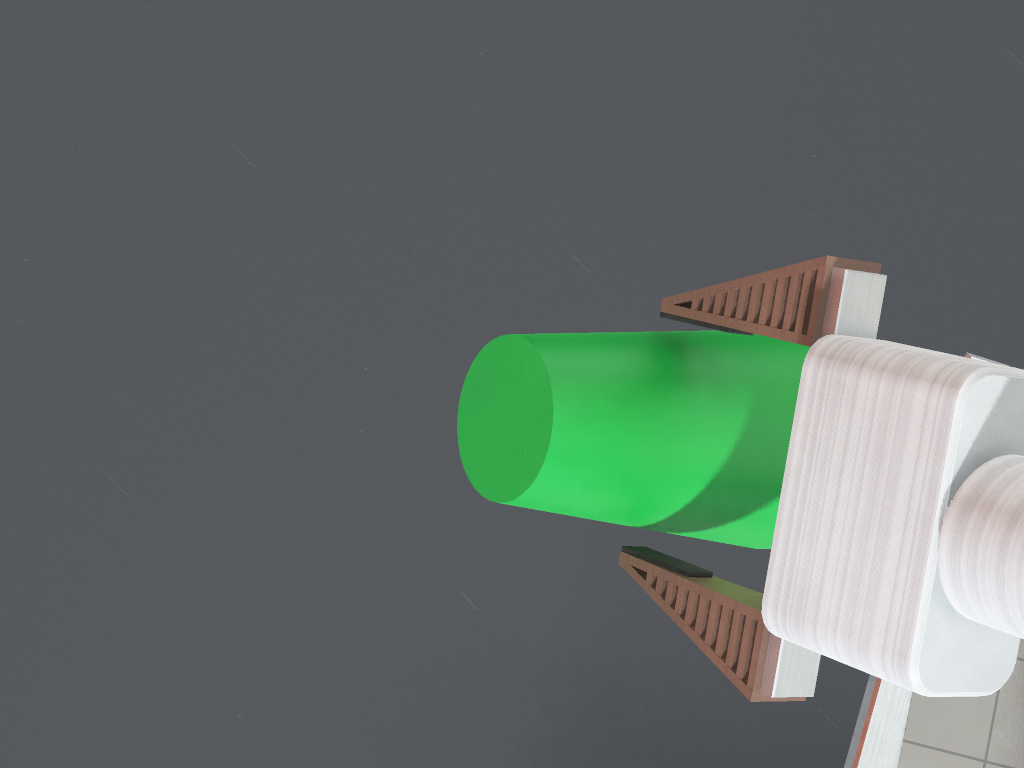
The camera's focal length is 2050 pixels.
The cup seen at column 635, row 428 has a depth from the camera of 60.7 cm.
The spot at pixel column 884, row 435 appears at a camera distance of 52.9 cm.
Measured from the camera, the spot at pixel column 608, row 493 is 61.3 cm away.
Along the camera's viewing axis, the spot at pixel column 976, row 161 is 172.7 cm out.
The segment joining the cup seen at column 635, row 428 and the spot at pixel column 976, row 161 has a length of 119.2 cm.
The Euclidean distance from the spot at pixel column 884, row 435 to the spot at pixel column 632, row 555 measures 12.8 cm.
